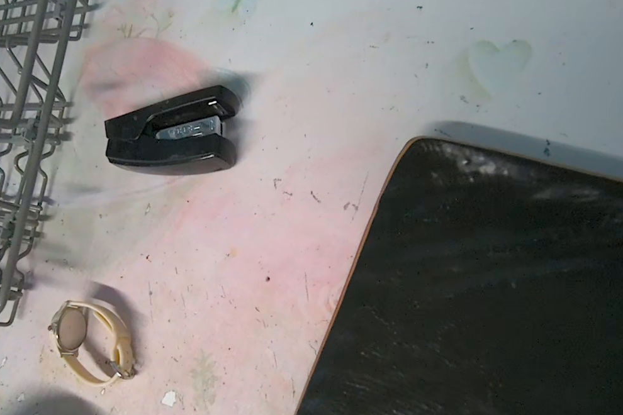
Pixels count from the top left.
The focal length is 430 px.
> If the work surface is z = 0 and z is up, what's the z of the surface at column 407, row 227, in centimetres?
1.5 centimeters
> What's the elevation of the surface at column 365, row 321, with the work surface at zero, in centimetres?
1.6 centimeters
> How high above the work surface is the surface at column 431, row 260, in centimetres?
1.5 centimeters
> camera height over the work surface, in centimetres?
26.2 centimeters
